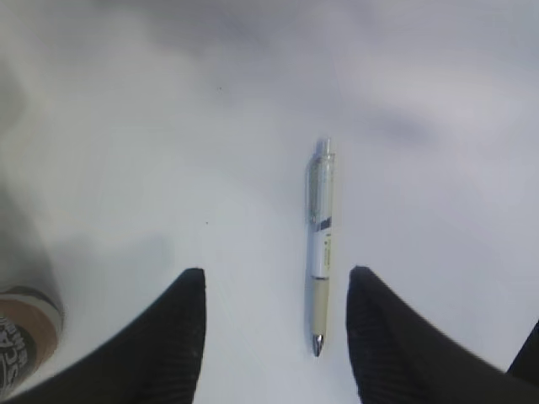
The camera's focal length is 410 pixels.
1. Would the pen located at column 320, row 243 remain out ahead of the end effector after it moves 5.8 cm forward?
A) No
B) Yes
B
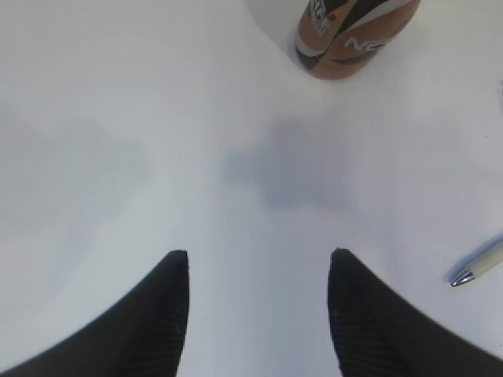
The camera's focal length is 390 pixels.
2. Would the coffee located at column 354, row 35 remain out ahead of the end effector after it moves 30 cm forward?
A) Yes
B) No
B
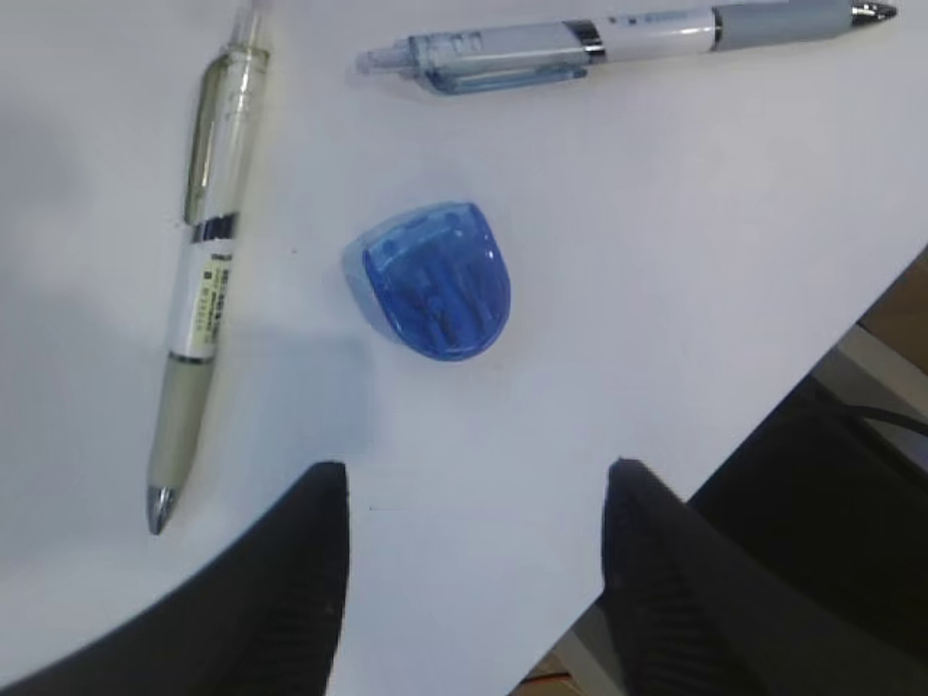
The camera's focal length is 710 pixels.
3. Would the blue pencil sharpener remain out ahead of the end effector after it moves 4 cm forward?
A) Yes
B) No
A
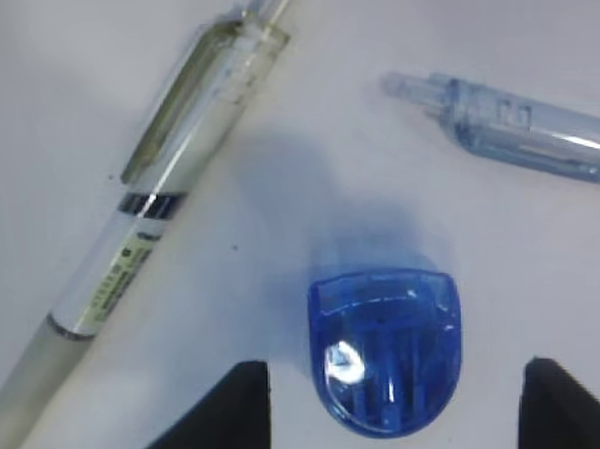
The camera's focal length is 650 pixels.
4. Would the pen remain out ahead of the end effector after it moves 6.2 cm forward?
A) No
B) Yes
A
